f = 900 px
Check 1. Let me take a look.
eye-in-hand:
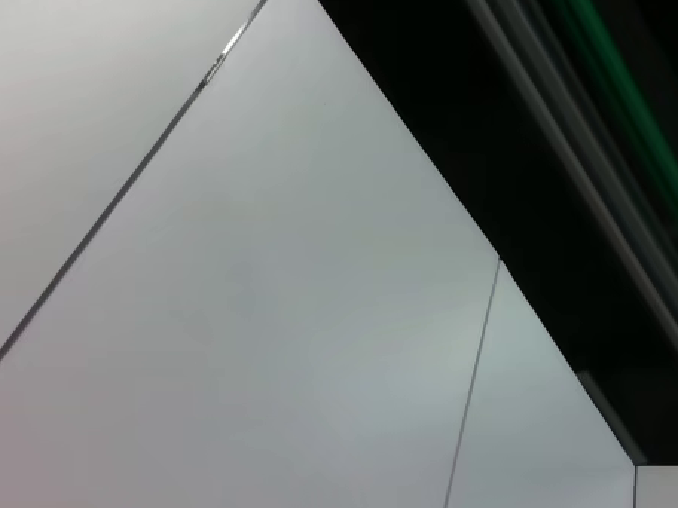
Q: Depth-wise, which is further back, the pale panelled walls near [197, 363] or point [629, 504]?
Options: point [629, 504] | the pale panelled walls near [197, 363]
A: point [629, 504]
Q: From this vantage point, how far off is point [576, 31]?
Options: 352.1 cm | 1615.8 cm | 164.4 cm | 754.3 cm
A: 164.4 cm
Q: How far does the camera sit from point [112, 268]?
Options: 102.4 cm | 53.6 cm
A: 53.6 cm
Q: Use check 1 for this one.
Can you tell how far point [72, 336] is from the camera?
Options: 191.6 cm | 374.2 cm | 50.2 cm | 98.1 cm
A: 50.2 cm
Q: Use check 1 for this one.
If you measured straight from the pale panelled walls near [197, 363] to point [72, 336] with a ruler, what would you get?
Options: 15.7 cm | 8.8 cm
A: 8.8 cm
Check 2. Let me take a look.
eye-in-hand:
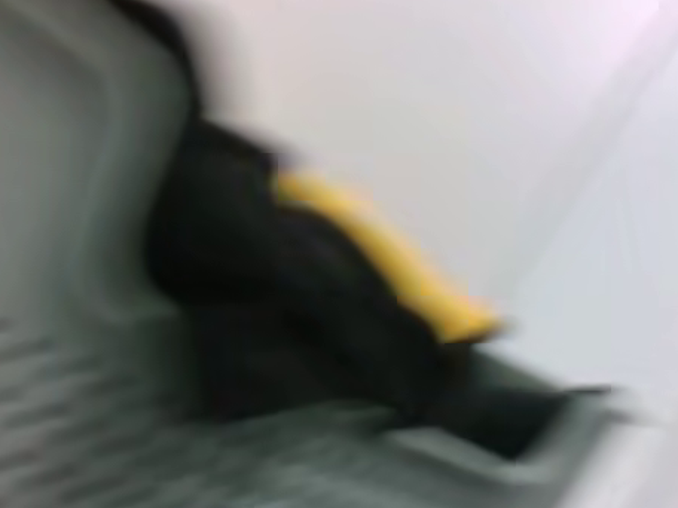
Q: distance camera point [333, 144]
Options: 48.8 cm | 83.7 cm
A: 48.8 cm
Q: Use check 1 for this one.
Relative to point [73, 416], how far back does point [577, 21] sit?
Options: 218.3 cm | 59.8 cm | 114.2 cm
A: 114.2 cm
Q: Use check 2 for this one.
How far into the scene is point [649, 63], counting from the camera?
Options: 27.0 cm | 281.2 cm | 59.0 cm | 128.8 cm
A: 59.0 cm
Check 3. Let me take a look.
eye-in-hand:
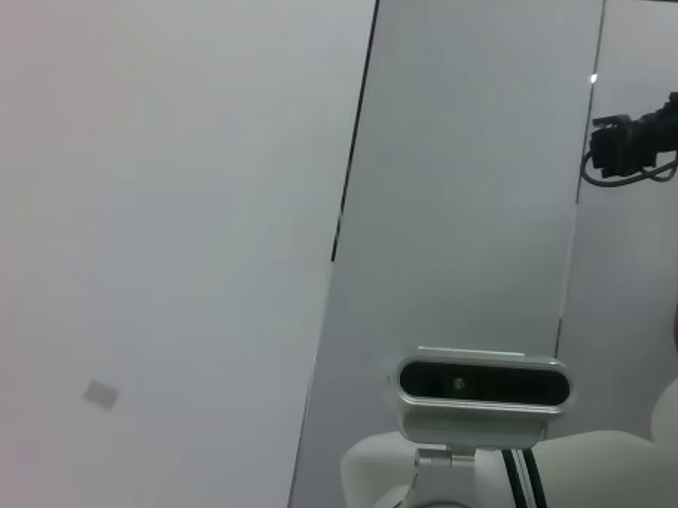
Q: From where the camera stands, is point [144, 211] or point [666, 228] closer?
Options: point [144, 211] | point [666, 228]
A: point [144, 211]
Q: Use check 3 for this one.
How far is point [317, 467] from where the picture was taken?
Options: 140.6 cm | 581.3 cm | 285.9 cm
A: 140.6 cm
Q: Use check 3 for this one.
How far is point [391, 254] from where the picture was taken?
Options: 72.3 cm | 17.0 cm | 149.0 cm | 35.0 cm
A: 149.0 cm
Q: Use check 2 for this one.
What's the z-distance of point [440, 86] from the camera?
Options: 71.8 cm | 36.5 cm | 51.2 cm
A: 51.2 cm
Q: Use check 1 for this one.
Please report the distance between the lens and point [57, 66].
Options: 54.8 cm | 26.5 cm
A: 54.8 cm
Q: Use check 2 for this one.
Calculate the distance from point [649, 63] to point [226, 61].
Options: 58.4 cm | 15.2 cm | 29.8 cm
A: 29.8 cm
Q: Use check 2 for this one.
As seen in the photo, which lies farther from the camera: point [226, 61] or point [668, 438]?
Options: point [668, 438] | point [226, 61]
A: point [668, 438]
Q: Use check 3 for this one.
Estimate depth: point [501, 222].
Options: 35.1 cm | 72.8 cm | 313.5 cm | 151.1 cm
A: 151.1 cm
